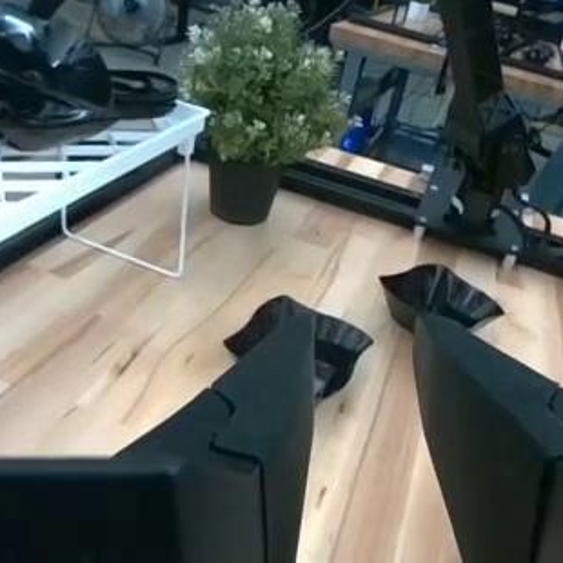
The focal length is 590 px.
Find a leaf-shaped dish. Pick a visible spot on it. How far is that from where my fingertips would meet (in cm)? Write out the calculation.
Where the fingertips would meet: at (368, 345), depth: about 11.0 cm
Leaf-shaped dish: at (425, 289), depth: about 53.9 cm
Ahead = object depth - fingertip depth = 53.9 - 11.0 = 42.9 cm
Right of the fingertips: about 9.2 cm
Down from the fingertips: about 2.4 cm
Straight-line distance = sqrt(ahead^2 + right^2 + down^2) = sqrt(42.9^2 + 9.2^2 + 2.4^2) = 43.9 cm
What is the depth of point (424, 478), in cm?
37.5
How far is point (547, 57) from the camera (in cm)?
190.8
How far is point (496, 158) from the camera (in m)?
0.64
